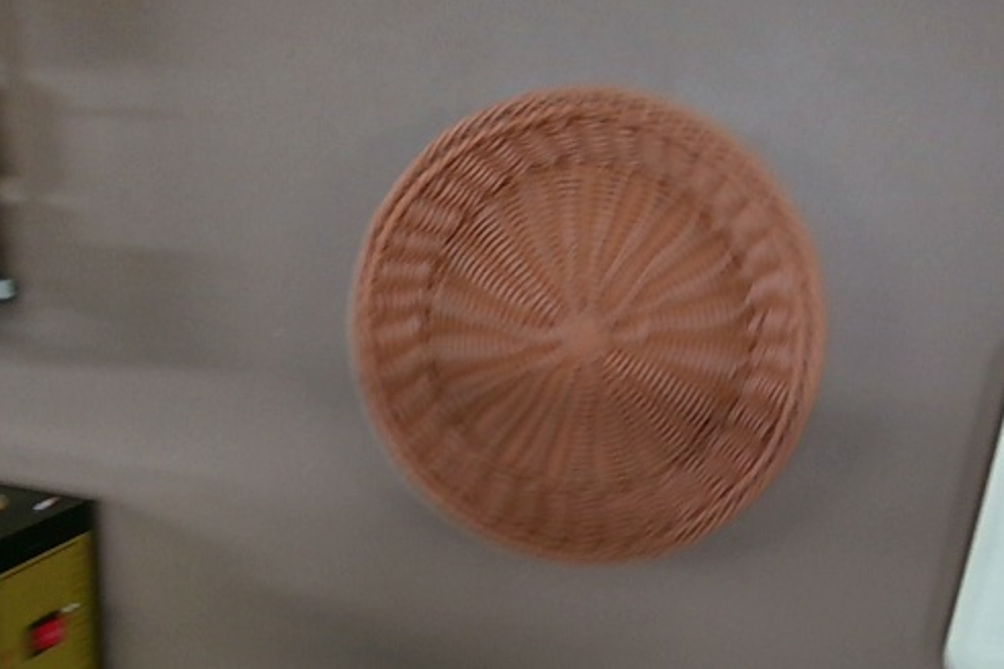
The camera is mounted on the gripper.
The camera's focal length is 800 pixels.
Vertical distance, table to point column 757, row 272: 2 centimetres.
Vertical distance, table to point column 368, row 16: 0 centimetres.
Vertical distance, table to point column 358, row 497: 0 centimetres.
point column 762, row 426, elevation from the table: 4 centimetres.
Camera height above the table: 54 centimetres.
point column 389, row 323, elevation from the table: 4 centimetres.
